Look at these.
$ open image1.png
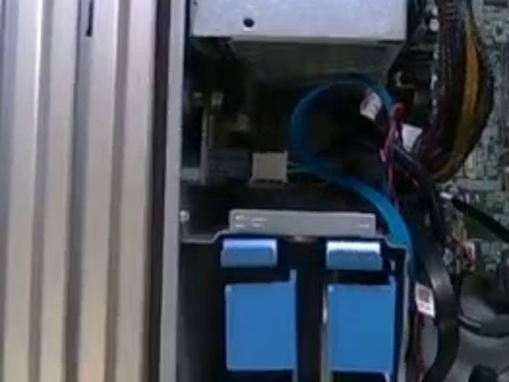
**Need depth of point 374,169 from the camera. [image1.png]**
28.4 cm

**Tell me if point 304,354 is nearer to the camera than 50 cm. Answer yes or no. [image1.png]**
yes

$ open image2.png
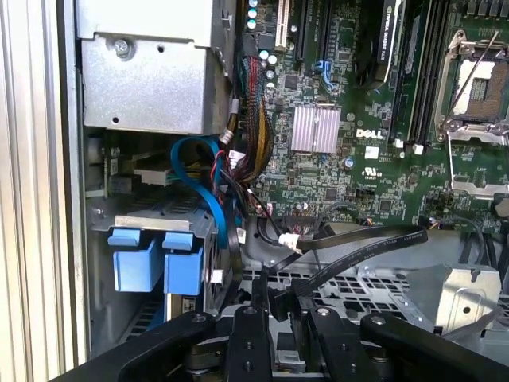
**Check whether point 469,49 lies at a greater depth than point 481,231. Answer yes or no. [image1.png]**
no

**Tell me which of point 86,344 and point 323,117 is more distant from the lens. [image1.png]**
point 86,344

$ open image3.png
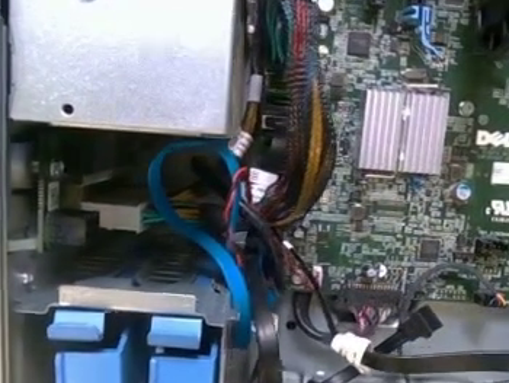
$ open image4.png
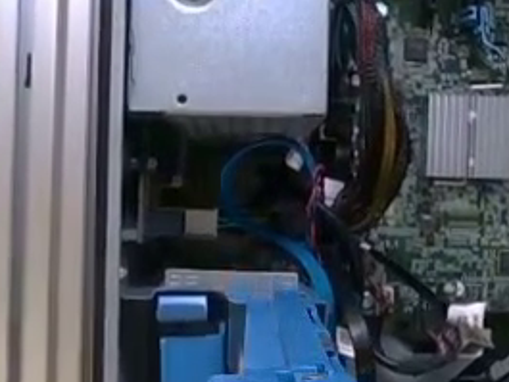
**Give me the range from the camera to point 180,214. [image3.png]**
24.4 cm

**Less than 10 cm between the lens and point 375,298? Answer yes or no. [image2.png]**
no

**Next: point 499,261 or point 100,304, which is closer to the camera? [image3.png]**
point 100,304

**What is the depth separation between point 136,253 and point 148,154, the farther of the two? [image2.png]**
4.8 cm

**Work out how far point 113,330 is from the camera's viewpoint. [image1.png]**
39.2 cm

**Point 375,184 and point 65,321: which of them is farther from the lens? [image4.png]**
point 65,321

